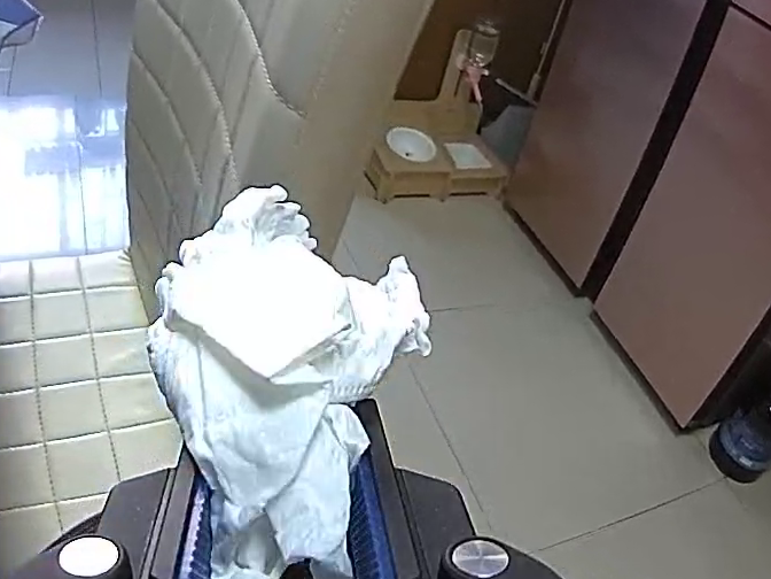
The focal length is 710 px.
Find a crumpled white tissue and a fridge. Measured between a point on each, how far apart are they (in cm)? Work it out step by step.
Crumpled white tissue: pixel (281, 348), depth ≈ 10.5 cm
Fridge: pixel (769, 38), depth ≈ 100.4 cm
Gap across the image ≈ 95.8 cm
Depth gap = 100.4 - 10.5 = 89.9 cm
Total distance = √(gap across the image² + depth gap²) = √(95.8² + 89.9²) = 131.4 cm
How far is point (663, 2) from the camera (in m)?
1.236
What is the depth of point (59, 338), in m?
0.699
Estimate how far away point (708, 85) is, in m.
1.163
